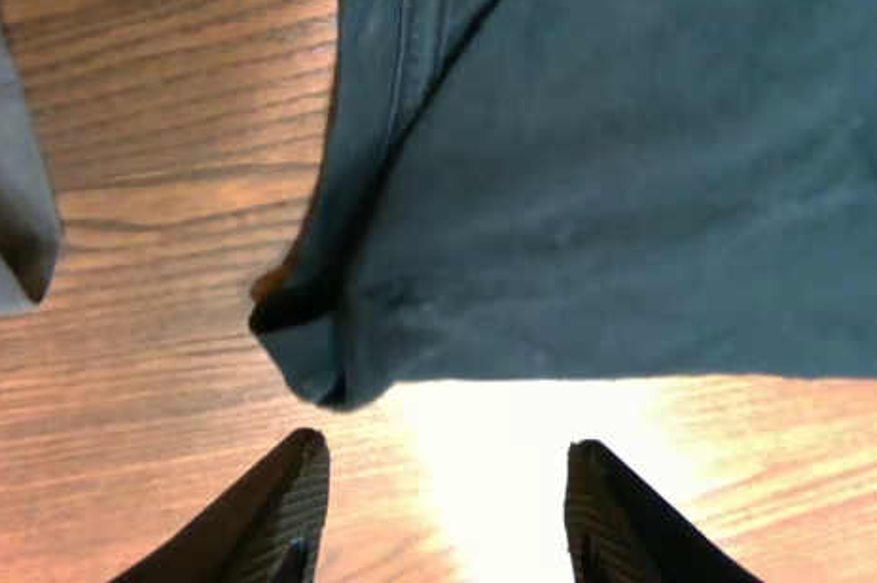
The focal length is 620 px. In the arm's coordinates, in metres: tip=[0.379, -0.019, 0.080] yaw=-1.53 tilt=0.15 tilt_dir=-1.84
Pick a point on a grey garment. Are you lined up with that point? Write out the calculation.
Grey garment: at (690, 173)
Spot straight below the gripper: (403, 214)
Gap right in the picture ≈ 0.083 m
Gap up in the picture ≈ 0.009 m
Picture right, in the arm's axes = (cos(yaw), sin(yaw)) = (cos(-1.53), sin(-1.53)) = (0.041, -0.999)
Picture up, in the arm's axes = (-sin(yaw), cos(yaw)) = (0.999, 0.041)
Move = gap right * picture right + gap up * picture up = 0.083 * (0.041, -0.999) + 0.009 * (0.999, 0.041) = (0.012, -0.083) m
New position = tip + move = (0.379, -0.019) + (0.012, -0.083) = (0.391, -0.102) m
Length of the move = sqrt(0.012^2 + (-0.083)^2) = 0.084 m
Lined up (within 0.02 m)? 0.084 >= 0.02, so no
